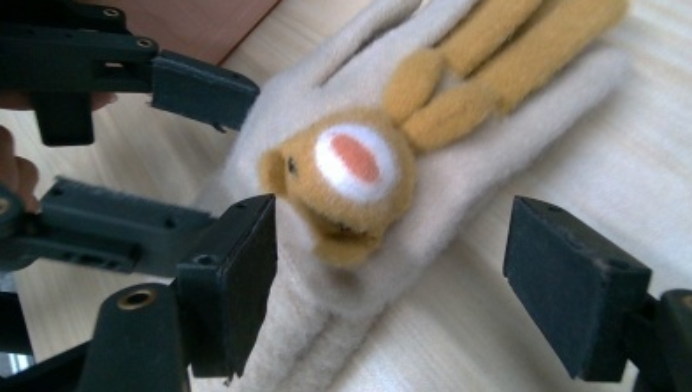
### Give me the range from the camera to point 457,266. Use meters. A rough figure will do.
0.14

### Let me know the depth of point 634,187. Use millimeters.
123

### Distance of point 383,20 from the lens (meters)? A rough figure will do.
0.14

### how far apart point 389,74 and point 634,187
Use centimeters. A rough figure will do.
9

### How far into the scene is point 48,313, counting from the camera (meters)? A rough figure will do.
0.21

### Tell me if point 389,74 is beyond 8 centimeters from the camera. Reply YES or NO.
YES

